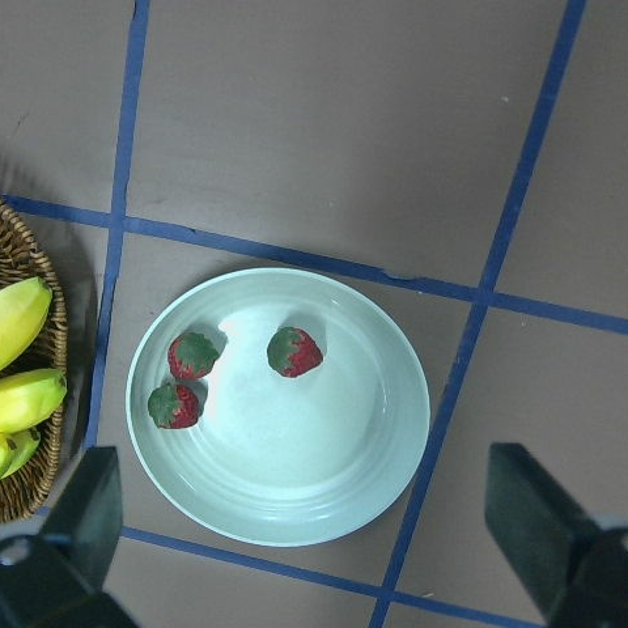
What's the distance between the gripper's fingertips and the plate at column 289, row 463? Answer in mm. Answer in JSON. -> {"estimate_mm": 275}
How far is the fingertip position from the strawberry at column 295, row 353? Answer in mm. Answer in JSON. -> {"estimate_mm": 217}
